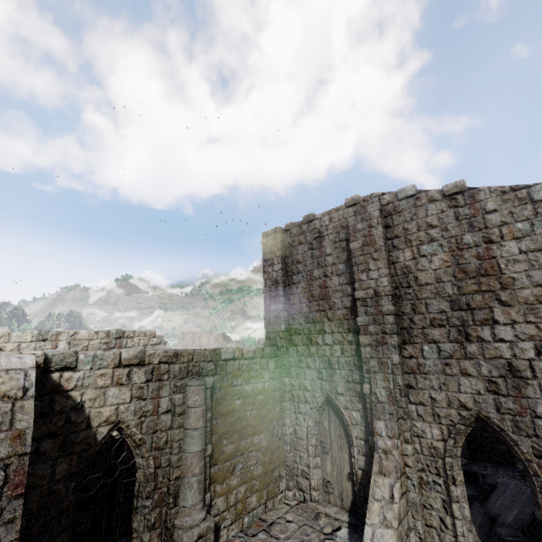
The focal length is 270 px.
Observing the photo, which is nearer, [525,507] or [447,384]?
[447,384]

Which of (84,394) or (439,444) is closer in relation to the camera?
(84,394)

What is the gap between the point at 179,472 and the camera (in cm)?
796

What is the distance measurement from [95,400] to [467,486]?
1515 centimetres

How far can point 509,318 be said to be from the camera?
25.0 feet

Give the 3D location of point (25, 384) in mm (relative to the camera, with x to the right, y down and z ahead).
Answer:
(-4354, 2008, 4812)

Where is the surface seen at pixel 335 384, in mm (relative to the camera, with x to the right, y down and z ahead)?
(2581, 4504, 10797)

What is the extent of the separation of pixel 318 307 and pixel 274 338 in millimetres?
2714

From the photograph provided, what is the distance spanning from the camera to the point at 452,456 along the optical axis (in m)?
7.90

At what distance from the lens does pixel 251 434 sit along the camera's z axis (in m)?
10.4

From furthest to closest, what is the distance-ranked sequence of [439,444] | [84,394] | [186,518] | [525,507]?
[525,507], [439,444], [186,518], [84,394]

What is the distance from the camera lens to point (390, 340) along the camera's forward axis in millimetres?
9250

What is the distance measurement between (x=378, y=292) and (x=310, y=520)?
336 inches

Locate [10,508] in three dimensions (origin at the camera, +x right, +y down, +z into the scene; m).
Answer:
(-3.64, 3.32, 3.79)

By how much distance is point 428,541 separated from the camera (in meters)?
7.95

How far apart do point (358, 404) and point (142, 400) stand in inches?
291

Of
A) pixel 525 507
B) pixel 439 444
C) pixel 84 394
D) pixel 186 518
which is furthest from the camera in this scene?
pixel 525 507

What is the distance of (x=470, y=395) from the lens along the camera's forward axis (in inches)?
311

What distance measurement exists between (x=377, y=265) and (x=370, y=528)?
7.75 m

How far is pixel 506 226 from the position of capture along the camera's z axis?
800cm

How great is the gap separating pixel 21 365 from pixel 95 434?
3009 millimetres

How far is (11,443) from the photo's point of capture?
4.07m

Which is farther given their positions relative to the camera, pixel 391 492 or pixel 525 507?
pixel 525 507
